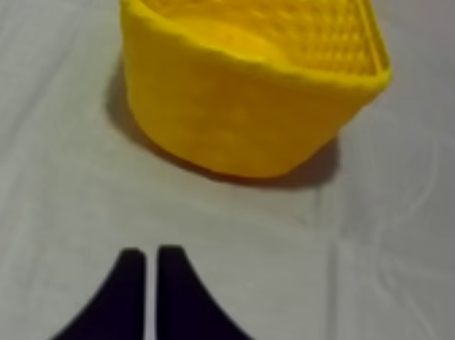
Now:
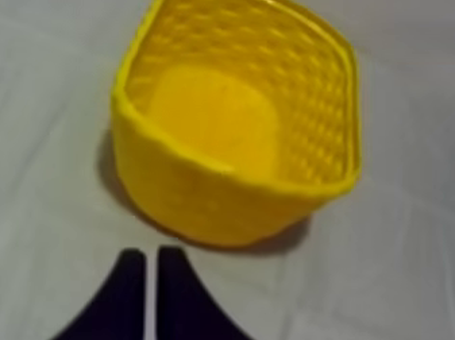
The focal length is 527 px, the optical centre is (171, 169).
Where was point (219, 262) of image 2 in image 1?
[250, 196]
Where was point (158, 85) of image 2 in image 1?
hidden
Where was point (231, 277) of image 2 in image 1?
[266, 210]
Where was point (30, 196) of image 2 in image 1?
[33, 137]
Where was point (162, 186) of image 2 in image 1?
[182, 99]
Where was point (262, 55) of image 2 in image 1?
[266, 0]
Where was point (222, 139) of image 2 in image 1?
hidden
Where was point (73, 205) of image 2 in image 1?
[82, 145]
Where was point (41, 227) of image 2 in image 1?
[47, 167]
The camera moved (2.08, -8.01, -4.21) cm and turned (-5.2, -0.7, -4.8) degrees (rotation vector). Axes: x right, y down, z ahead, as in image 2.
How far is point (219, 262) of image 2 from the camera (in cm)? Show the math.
Same point in image 1: (250, 196)
Lens distortion: small
Corrected for the turn = (250, 196) rotated by (5.2, 0.7, 4.8) degrees = (256, 155)
Parallax in y = 155 - 262 = -107 px
Pixels from centre = 155 - 169 = -14 px
Depth = (focal length * move down - pixels from centre * move ahead) / parallax = (527 * (-8.01) - (-14) * (-4.21)) / (-107) = (-4221.27 - 58.94) / (-107) = -4280.21 / (-107) = 40.0 cm
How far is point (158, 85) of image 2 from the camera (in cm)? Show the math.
Same point in image 1: hidden, so can't triangulate
Estimated depth ~ 47.8 cm
